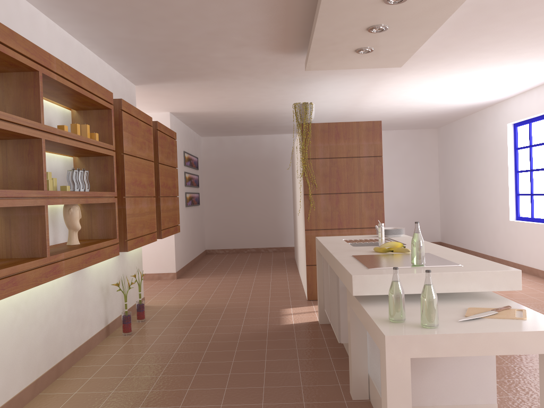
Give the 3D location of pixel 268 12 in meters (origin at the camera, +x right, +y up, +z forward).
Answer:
(-0.03, 1.36, 3.33)

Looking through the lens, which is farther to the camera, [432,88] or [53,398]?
[432,88]

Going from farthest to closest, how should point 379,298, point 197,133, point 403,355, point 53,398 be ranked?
point 197,133 > point 53,398 > point 379,298 > point 403,355

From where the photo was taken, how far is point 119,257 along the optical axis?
15.0 ft

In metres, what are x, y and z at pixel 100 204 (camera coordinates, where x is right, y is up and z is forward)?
(-1.26, -0.01, 3.46)

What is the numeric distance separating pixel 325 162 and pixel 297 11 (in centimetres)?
220

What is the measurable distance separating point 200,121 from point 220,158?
2121 mm

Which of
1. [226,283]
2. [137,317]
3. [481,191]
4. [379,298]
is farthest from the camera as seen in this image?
[481,191]

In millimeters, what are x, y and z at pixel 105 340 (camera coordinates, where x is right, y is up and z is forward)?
(-1433, -1180, 4065)

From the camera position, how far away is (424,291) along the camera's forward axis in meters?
1.90

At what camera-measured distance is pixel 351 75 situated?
519 centimetres

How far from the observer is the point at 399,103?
22.9 feet

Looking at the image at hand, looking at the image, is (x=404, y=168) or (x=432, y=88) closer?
(x=432, y=88)

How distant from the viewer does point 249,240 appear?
10.1 metres

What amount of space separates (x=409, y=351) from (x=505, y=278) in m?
0.79

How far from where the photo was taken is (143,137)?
425cm

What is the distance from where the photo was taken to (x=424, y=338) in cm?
182

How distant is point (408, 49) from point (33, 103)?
2857 millimetres

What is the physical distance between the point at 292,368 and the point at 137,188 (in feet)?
6.41

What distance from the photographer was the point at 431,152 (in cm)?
998

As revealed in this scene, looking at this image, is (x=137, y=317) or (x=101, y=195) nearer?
(x=101, y=195)

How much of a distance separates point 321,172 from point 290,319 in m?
1.69

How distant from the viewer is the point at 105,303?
4.18 m
